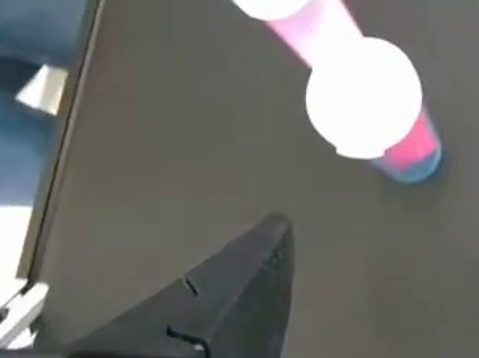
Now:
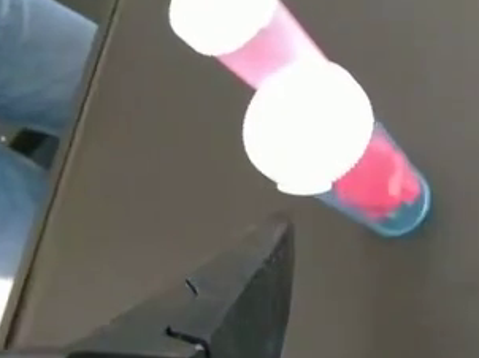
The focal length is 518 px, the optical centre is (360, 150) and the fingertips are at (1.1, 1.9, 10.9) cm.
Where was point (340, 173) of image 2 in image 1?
[391, 144]
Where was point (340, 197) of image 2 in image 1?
[385, 159]
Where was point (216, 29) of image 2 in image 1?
out of view
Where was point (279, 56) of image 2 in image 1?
[325, 26]
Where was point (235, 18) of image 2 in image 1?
out of view
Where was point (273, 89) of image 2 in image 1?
[331, 69]
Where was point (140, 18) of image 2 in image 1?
out of view
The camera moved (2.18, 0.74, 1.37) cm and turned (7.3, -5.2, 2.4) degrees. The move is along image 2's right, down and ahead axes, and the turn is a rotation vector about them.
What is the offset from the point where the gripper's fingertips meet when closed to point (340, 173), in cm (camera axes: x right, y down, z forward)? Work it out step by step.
In image 1: (391, 144)
Lens distortion: small
Without the rotation = (391, 144) rotated by (-7.3, 5.2, -2.4) degrees = (440, 208)
Parallax in x = 440 - 340 = 100 px
Pixels from centre = 440 - 360 = 80 px
Depth = (focal length * move right - pixels from centre * move ahead) / parallax = (518 * 2.18 - 80 * 1.37) / 100 = (1129.24 - 109.6) / 100 = 1019.64 / 100 = 10.2 cm
Right of the camera = (x - centre x) * depth / focal length = (340 - 360) * 10.2 / 518 = -0.4 cm
Down from the camera = (y - centre y) * depth / focal length = (173 - 150) * 10.2 / 518 = 0.5 cm
Offset = (right, down, depth) - fingertips = (-0.4, 0.5, 10.2) - (1.1, 1.9, 10.9) = (-1.5, -1.4, -0.7) cm
Between the fingers? maybe
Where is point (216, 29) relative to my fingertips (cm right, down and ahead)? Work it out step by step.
In image 1: out of view, so can't triangulate
Depth: about 12.1 cm
Right of the camera = (x - centre x) * depth / focal length = (216 - 360) * 12.1 / 518 = -3.4 cm
Down from the camera = (y - centre y) * depth / focal length = (29 - 150) * 12.1 / 518 = -2.8 cm
Offset = (right, down, depth) - fingertips = (-3.4, -2.8, 12.1) - (1.1, 1.9, 10.9) = (-4.5, -4.7, 1.2) cm
Between the fingers? no
